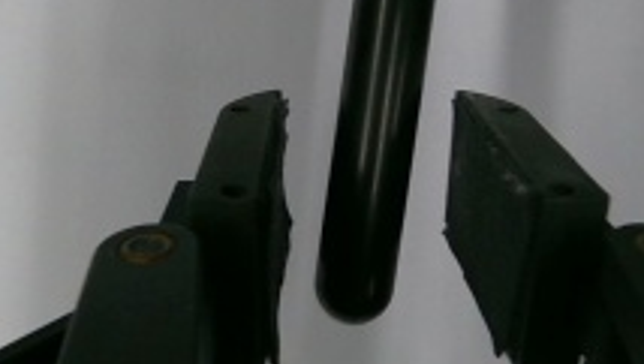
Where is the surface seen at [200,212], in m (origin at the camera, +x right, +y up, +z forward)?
(-0.014, -0.003, 0.075)

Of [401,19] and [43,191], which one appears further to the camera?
[43,191]

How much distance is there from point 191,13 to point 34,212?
66 mm

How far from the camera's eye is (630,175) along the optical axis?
0.512 feet

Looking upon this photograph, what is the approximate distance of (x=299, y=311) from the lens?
165mm

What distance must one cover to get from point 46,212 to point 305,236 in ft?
0.22

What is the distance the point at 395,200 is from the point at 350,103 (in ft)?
0.05

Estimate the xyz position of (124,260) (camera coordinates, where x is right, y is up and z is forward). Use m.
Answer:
(-0.020, -0.008, 0.066)

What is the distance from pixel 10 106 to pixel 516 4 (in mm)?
132

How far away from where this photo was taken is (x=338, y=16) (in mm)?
162

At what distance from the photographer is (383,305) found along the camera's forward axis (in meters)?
0.10

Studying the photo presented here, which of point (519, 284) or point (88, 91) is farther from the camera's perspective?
point (88, 91)

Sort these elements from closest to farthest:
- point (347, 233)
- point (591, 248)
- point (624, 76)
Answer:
point (591, 248), point (347, 233), point (624, 76)

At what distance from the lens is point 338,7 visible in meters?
0.16

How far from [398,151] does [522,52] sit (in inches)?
3.11

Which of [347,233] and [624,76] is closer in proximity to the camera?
[347,233]

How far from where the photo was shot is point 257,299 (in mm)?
77

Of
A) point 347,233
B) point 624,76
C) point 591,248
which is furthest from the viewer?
point 624,76

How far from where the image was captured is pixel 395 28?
0.09 m

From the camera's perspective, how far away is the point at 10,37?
0.17 m

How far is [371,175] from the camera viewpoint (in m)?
0.09

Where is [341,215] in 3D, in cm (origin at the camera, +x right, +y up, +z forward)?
(0.3, -0.5, 9.4)

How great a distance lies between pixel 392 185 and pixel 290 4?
0.08 meters
